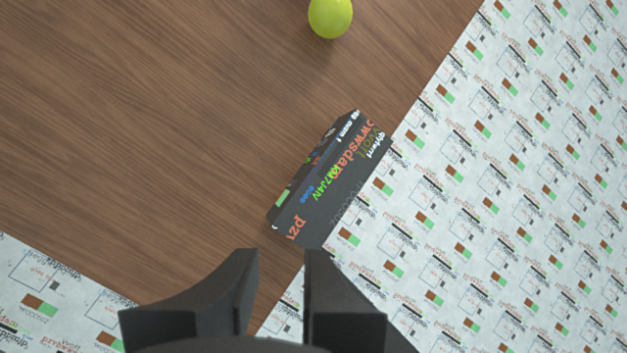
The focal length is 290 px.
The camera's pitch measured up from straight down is 14°.
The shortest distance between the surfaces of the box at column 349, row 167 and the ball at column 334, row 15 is 0.077 m.
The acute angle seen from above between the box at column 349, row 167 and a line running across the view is 53°.
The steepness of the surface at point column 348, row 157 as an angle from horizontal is 0°.
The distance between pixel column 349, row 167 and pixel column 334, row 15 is 0.139 m.
